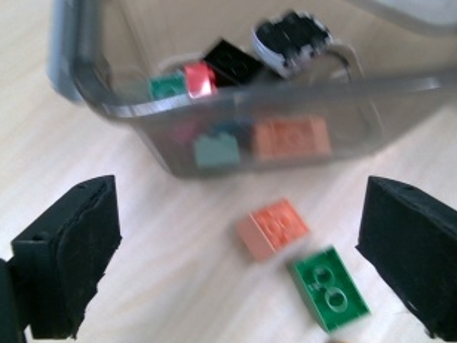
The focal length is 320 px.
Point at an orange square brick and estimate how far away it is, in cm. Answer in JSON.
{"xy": [272, 226], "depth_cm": 23.3}
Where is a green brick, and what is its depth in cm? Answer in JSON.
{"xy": [331, 296], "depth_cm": 21.9}
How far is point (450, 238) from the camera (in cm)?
6.6
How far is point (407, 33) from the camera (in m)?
0.32
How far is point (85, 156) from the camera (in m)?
0.28
